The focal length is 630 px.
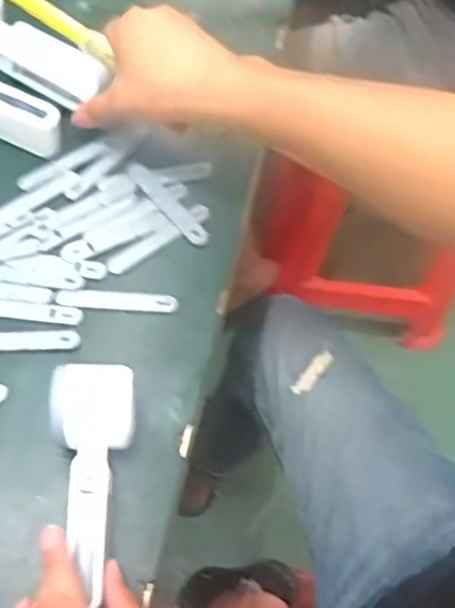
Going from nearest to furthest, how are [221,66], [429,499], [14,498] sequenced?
[14,498], [221,66], [429,499]

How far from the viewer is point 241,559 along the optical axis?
109.6cm

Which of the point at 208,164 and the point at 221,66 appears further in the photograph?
the point at 208,164

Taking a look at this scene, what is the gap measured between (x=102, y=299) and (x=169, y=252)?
0.07m

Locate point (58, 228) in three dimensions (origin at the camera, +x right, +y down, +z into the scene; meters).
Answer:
(-0.141, -0.060, 0.530)

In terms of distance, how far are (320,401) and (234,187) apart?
25.1 centimetres

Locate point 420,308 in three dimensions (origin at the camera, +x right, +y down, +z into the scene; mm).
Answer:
(323, 22, 1199)

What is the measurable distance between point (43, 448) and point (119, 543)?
93mm

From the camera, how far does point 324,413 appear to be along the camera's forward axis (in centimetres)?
68.3

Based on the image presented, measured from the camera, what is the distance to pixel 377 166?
1.502 ft

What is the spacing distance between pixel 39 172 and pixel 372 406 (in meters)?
0.39

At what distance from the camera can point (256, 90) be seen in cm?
46.5

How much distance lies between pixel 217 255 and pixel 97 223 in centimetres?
10.3

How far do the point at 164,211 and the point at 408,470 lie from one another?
1.103 feet

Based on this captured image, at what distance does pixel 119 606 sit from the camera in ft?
1.20

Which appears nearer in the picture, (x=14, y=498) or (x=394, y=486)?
(x=14, y=498)

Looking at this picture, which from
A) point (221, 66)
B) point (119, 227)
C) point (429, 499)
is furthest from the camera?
point (429, 499)

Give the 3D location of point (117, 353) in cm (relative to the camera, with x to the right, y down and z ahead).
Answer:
(-8.5, 3.9, 48.4)

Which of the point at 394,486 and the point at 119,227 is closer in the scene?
the point at 119,227

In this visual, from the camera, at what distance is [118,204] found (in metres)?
0.55

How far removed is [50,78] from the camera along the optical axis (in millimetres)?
576

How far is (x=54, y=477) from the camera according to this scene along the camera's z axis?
43.5 cm

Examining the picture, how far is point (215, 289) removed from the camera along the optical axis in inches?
20.53
